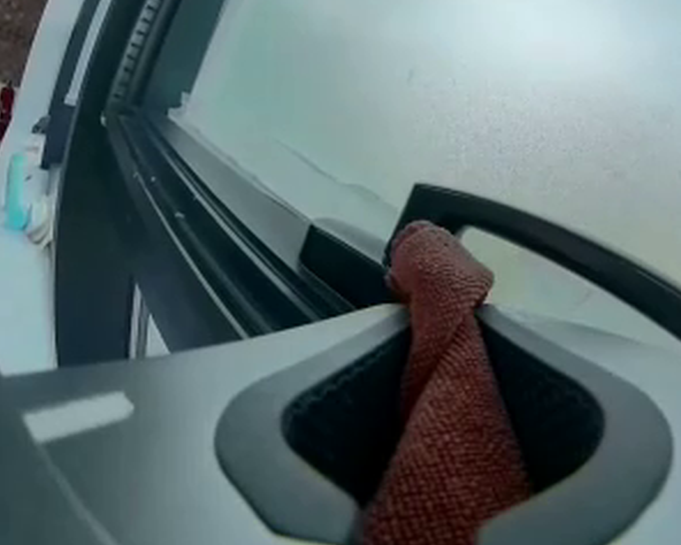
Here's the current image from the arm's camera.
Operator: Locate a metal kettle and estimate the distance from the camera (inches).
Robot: No metal kettle in view, so I can't say.
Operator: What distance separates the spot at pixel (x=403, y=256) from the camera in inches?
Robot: Approx. 4.4 inches.
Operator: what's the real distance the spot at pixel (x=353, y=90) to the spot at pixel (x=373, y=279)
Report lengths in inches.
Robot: Approx. 5.1 inches.
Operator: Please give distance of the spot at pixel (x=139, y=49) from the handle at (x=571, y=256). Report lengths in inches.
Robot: Approx. 18.5 inches.
